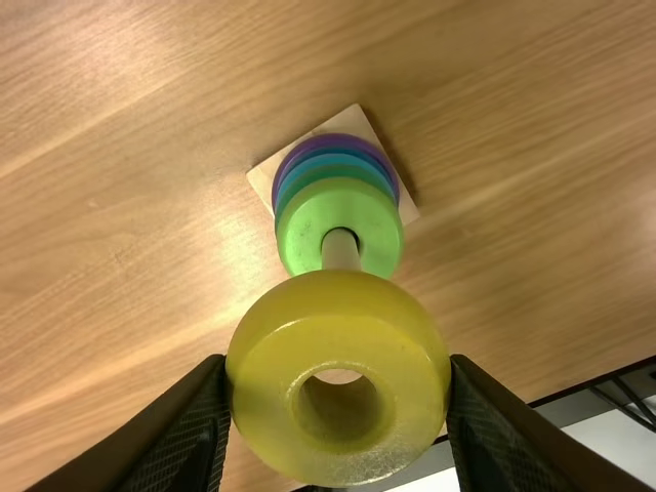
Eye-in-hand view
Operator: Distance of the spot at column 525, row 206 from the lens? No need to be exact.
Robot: 0.28 m
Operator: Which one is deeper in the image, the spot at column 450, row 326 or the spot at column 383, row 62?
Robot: the spot at column 450, row 326
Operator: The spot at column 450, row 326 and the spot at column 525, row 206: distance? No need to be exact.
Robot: 0.11 m
